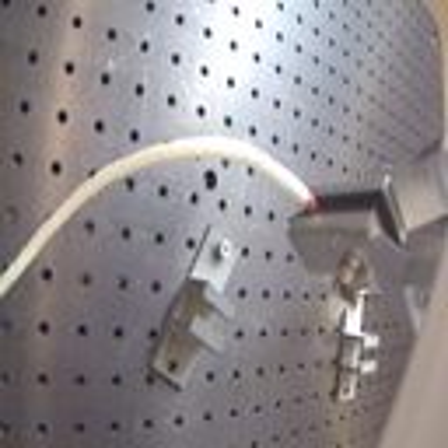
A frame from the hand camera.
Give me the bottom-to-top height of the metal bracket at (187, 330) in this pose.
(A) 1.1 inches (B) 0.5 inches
(A)

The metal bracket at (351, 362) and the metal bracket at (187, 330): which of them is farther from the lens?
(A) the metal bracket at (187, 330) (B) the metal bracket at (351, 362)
(B)

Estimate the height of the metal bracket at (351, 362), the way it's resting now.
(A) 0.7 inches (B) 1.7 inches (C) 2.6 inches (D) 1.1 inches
(D)

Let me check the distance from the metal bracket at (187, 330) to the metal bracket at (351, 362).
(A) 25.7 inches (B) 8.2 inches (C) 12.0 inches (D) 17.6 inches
(B)

